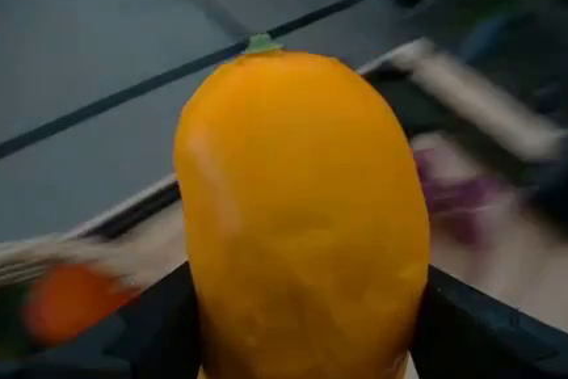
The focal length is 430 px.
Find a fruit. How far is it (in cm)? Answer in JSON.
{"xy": [308, 223], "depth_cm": 7.3}
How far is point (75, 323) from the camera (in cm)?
35.8
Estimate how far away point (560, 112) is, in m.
2.21
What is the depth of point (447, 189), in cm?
58.9
